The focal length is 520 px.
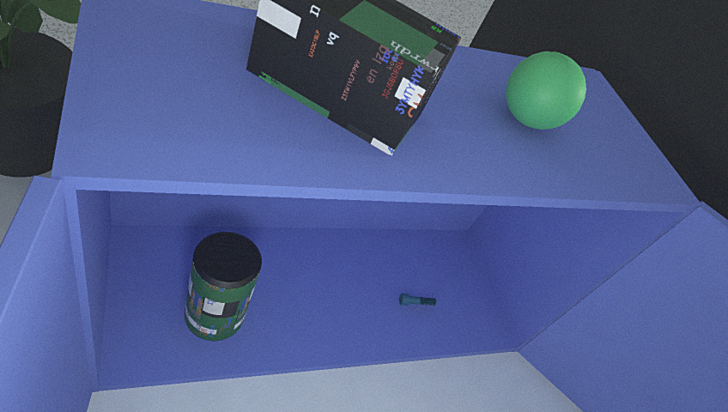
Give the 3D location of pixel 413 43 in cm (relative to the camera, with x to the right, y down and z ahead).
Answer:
(3.3, -10.9, 35.1)

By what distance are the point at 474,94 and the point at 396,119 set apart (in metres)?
0.147

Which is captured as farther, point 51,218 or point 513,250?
point 513,250

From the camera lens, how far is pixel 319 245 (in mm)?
709

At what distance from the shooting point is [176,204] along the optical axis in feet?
2.048

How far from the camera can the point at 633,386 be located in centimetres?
62.0

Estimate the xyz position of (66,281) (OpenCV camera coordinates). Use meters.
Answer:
(-0.191, 0.048, 0.335)

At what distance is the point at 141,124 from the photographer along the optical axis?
1.079ft

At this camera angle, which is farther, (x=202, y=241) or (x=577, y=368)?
(x=577, y=368)

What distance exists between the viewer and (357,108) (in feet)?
1.227

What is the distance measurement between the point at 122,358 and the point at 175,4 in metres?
0.352

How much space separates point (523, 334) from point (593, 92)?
32.4 centimetres

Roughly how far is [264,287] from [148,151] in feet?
1.149

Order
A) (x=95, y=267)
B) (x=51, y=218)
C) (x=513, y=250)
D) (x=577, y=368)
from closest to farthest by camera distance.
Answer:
(x=51, y=218) < (x=95, y=267) < (x=577, y=368) < (x=513, y=250)

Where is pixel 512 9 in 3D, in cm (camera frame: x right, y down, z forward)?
(26.5, -35.1, 93.1)

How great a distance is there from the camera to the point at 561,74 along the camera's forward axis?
1.402 feet

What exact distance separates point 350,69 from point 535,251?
0.425 metres

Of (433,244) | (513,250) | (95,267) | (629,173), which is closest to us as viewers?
(95,267)

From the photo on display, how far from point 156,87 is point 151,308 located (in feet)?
1.021

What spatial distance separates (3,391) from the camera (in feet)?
0.820

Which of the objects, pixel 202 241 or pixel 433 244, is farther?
pixel 433 244

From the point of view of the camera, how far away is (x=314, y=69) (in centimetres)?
36.9

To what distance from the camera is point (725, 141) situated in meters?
0.661
